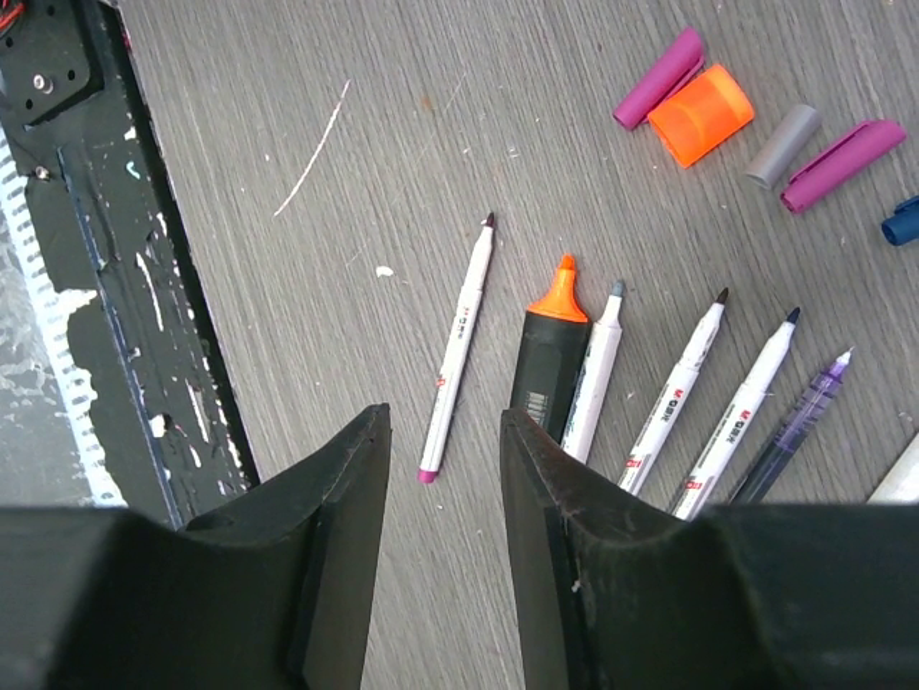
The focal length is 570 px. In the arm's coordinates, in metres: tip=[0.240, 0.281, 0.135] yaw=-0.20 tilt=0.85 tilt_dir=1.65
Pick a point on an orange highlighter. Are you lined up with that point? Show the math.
Orange highlighter: pixel (556, 327)
Going straight down, the gripper lands at: (521, 375)
Error right in the picture ≈ 0.016 m
Error up in the picture ≈ 0.022 m
Picture right, in the arm's axes = (cos(yaw), sin(yaw)) = (cos(-0.20), sin(-0.20)) = (0.980, -0.199)
Picture up, in the arm's axes = (-sin(yaw), cos(yaw)) = (0.199, 0.980)
Move = error right × picture right + error up × picture up = 0.016 × (0.980, -0.199) + 0.022 × (0.199, 0.980) = (0.020, 0.018) m
Goal = tip + move = (0.240, 0.281) + (0.020, 0.018) = (0.260, 0.299) m
Distance to move = √(0.020² + 0.018²) = 0.027 m
Lined up (within 0.02 m)? 0.027 ≥ 0.02, so no
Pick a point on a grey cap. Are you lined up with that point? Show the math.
Grey cap: pixel (799, 125)
Going straight down, the gripper lands at: (521, 375)
Error right in the picture ≈ 0.107 m
Error up in the picture ≈ 0.098 m
Picture right, in the arm's axes = (cos(yaw), sin(yaw)) = (cos(-0.20), sin(-0.20)) = (0.980, -0.199)
Picture up, in the arm's axes = (-sin(yaw), cos(yaw)) = (0.199, 0.980)
Move = error right × picture right + error up × picture up = 0.107 × (0.980, -0.199) + 0.098 × (0.199, 0.980) = (0.124, 0.075) m
Goal = tip + move = (0.240, 0.281) + (0.124, 0.075) = (0.364, 0.356) m
Distance to move = √(0.124² + 0.075²) = 0.145 m
Lined up (within 0.02 m)? 0.145 ≥ 0.02, so no
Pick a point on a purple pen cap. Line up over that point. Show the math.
Purple pen cap: pixel (678, 65)
Going straight down, the gripper lands at: (521, 375)
Error right in the picture ≈ 0.063 m
Error up in the picture ≈ 0.126 m
Picture right, in the arm's axes = (cos(yaw), sin(yaw)) = (cos(-0.20), sin(-0.20)) = (0.980, -0.199)
Picture up, in the arm's axes = (-sin(yaw), cos(yaw)) = (0.199, 0.980)
Move = error right × picture right + error up × picture up = 0.063 × (0.980, -0.199) + 0.126 × (0.199, 0.980) = (0.087, 0.111) m
Goal = tip + move = (0.240, 0.281) + (0.087, 0.111) = (0.327, 0.392) m
Distance to move = √(0.087² + 0.111²) = 0.141 m
Already lined up (within 0.02 m)? 0.141 ≥ 0.02, so no
